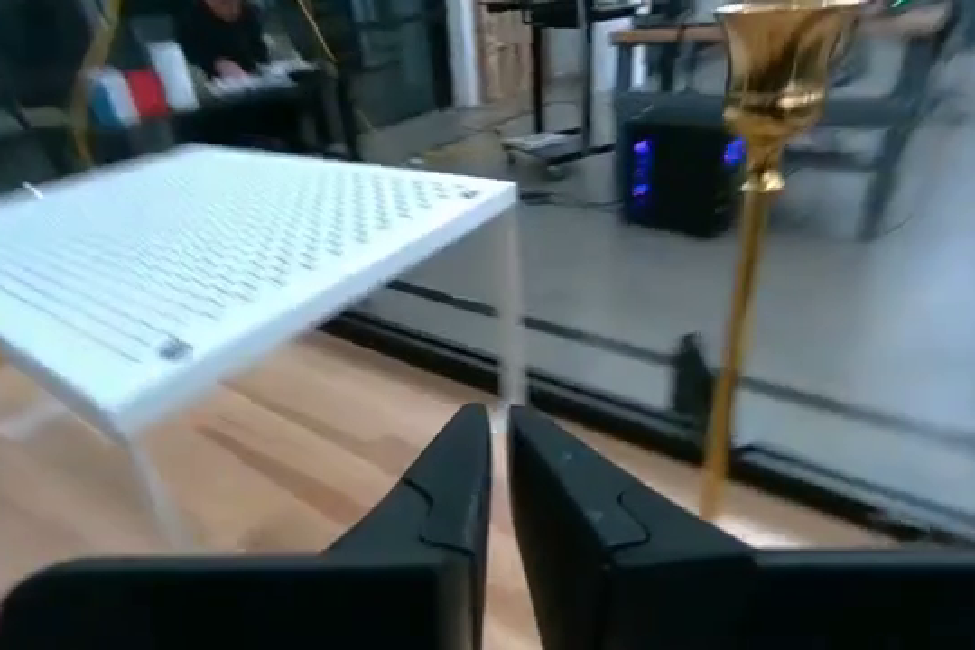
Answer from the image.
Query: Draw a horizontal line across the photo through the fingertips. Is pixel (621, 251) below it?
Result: No
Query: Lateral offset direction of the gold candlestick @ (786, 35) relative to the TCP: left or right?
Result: Right
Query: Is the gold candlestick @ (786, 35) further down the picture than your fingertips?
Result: No
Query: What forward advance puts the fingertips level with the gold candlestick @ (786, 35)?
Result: Approx. 5.3 cm
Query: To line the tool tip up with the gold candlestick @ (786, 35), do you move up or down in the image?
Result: Up
